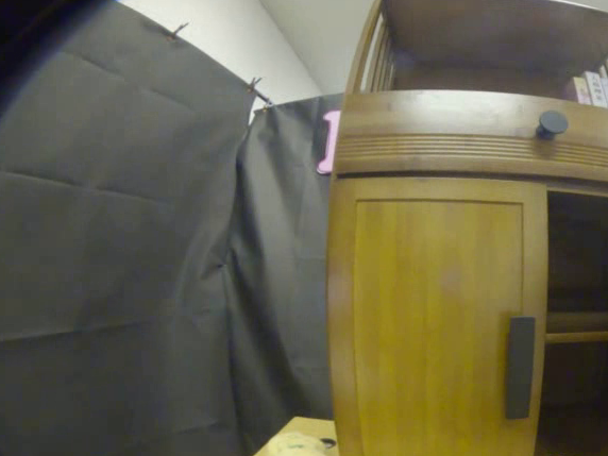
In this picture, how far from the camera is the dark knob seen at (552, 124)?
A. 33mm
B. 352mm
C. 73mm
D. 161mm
B
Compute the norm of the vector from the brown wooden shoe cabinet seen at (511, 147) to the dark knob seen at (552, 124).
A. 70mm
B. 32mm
A
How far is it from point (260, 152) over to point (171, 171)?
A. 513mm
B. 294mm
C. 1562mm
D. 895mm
A
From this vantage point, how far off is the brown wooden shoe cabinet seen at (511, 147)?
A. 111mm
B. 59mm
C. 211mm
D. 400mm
D
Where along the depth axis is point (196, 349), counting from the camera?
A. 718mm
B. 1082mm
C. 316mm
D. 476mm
B
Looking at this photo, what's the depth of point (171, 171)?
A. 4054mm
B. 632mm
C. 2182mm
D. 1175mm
D
